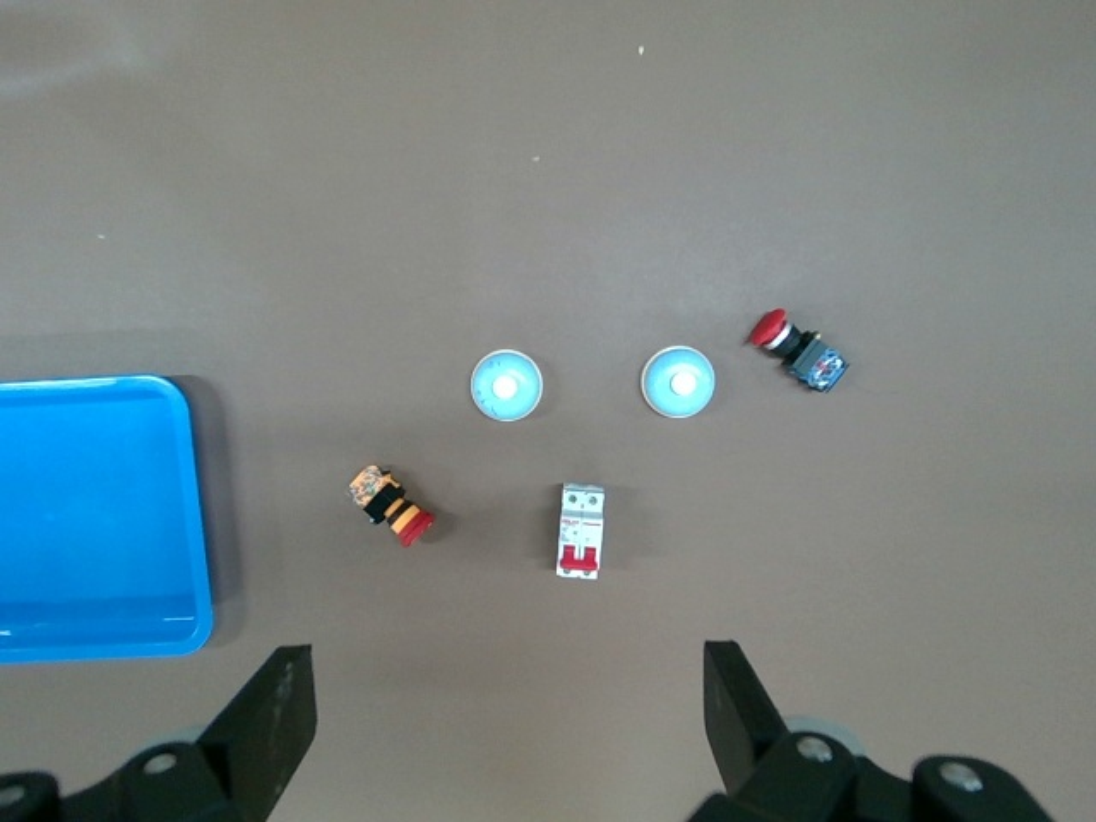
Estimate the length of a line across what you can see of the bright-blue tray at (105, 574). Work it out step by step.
True span ~ 26.0 cm
Edges: (95, 379), (107, 656)
Apparent span = sqrt((107 - 95)**2 + (656 - 379)**2) = 277 px
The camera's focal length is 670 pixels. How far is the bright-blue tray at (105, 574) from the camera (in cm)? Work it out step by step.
Depth = focal length * true span / apparent span = 670 * 26.0 / 277 = 62.9 cm
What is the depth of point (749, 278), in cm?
58.1
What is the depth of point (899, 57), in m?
0.556
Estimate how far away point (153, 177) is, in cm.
59.7
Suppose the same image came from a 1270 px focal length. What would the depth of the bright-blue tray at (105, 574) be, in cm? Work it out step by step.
Depth = focal length * true span / apparent span = 1270 * 26.0 / 277 = 119.2 cm
